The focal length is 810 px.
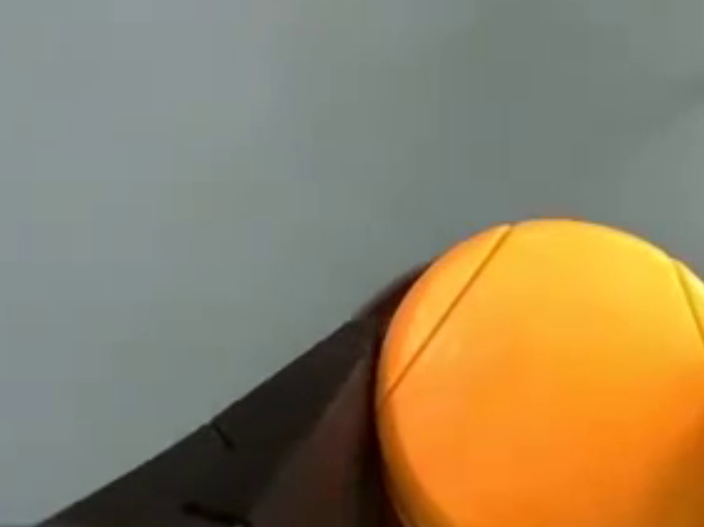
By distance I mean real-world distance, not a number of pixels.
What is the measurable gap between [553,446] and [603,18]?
263 mm

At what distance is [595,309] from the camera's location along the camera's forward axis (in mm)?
96

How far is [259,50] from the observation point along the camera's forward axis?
0.307 meters

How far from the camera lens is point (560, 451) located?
0.090 meters

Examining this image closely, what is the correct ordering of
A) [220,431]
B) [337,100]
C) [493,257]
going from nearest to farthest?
[220,431] → [493,257] → [337,100]

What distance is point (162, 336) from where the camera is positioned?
0.263 meters

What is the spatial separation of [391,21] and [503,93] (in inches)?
2.08

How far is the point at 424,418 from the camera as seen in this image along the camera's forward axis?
3.67 inches

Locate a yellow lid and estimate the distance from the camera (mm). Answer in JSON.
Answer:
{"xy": [560, 406], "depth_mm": 92}

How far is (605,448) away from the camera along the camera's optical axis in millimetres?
89

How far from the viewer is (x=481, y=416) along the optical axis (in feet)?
0.303

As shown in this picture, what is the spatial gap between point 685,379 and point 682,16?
267 mm

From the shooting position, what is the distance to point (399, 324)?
10.0 centimetres

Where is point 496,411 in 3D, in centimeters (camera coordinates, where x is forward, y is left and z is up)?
(9.2, -1.7, -1.7)

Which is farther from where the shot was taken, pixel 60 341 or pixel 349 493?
pixel 60 341

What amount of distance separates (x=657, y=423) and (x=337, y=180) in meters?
0.203

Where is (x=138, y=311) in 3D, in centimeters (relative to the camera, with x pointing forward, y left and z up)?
(26.6, 6.4, -1.4)
